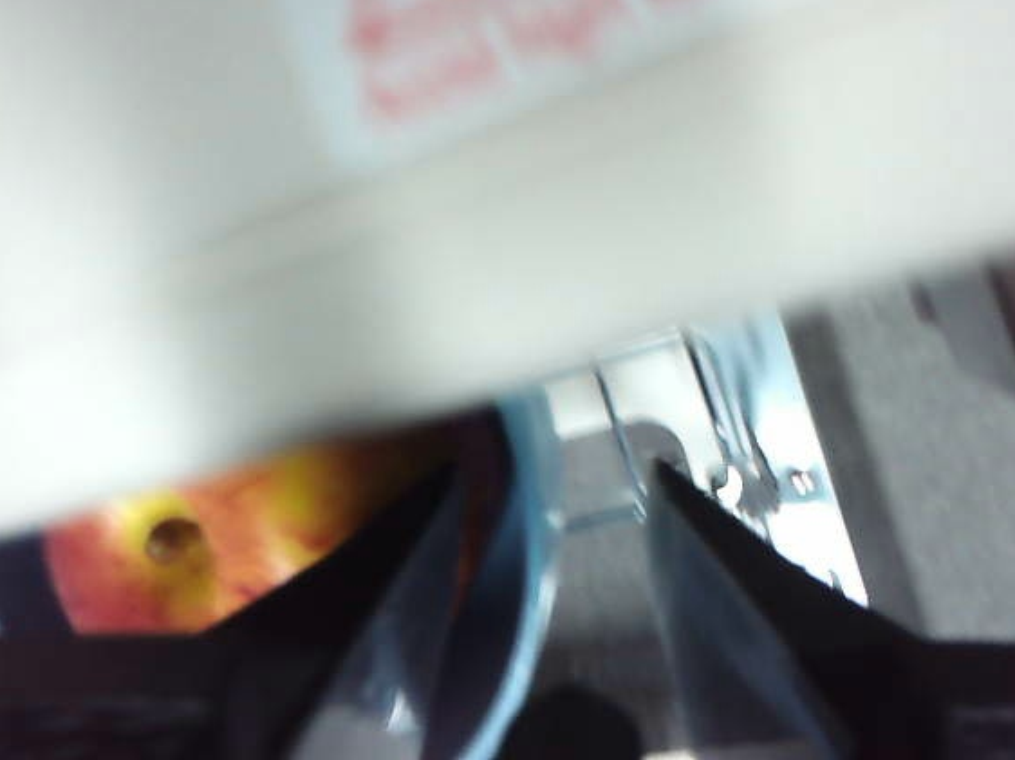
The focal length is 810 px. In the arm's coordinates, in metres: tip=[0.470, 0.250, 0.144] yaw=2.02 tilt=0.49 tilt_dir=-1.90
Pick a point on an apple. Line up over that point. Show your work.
Apple: at (167, 553)
Going straight down, the gripper lands at: (559, 481)
Gap right in the image: about -0.054 m
Gap up in the image: about -0.010 m
Image right, in the arm's axes = (cos(yaw), sin(yaw)) = (cos(2.02), sin(2.02)) = (-0.434, 0.901)
Image up, in the arm's axes = (-sin(yaw), cos(yaw)) = (-0.901, -0.434)
Move = gap right * image right + gap up * image up = -0.054 * (-0.434, 0.901) + (-0.010) * (-0.901, -0.434) = (0.032, -0.044) m
New position = tip + move = (0.470, 0.250) + (0.032, -0.044) = (0.502, 0.206) m
Length of the move = sqrt(0.032^2 + (-0.044)^2) = 0.054 m
Lined up before moving (within 0.02 m)? 0.054 >= 0.02, so no
